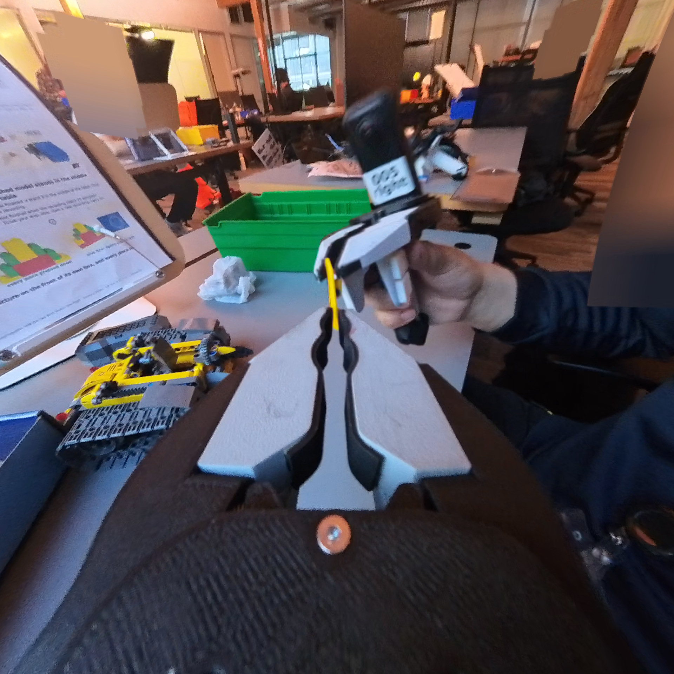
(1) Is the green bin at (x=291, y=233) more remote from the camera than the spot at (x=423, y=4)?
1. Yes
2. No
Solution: 2
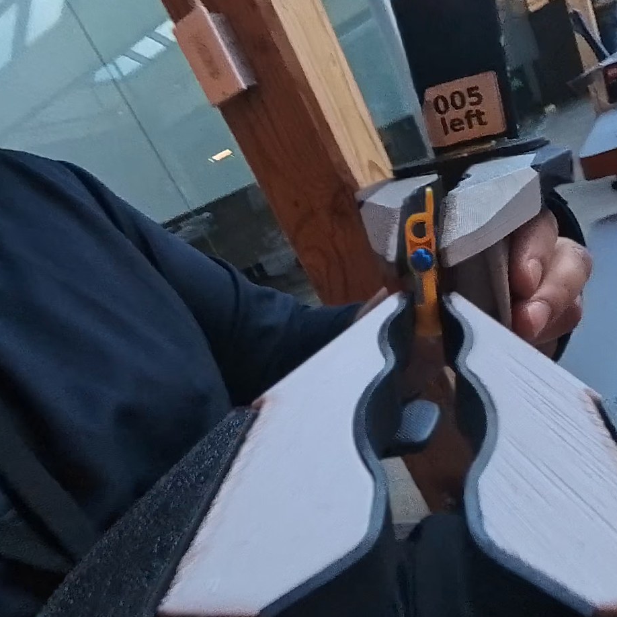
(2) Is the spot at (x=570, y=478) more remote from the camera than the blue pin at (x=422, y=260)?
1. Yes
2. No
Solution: 2
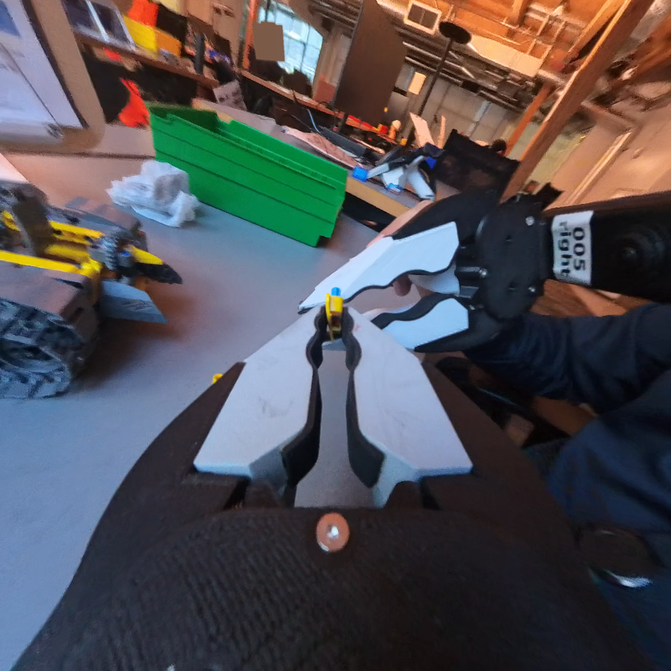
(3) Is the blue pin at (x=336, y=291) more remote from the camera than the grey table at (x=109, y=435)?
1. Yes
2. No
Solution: 2
